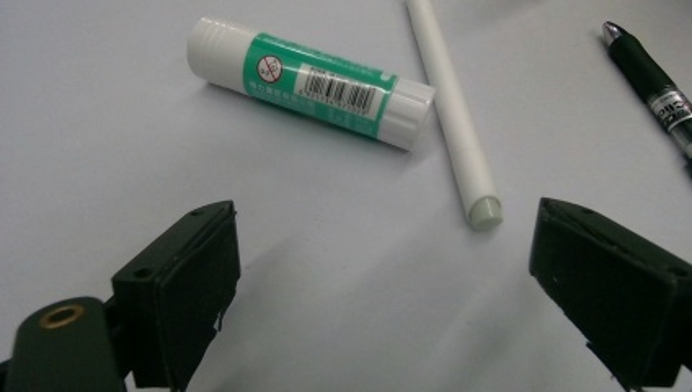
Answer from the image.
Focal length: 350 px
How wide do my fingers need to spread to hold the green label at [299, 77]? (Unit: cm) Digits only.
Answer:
2.3
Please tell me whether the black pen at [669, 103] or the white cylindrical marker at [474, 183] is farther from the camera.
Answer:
black pen
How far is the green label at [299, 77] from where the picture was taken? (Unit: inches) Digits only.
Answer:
5.1
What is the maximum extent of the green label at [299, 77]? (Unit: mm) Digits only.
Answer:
56
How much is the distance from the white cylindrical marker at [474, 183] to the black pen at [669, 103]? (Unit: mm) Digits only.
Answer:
108
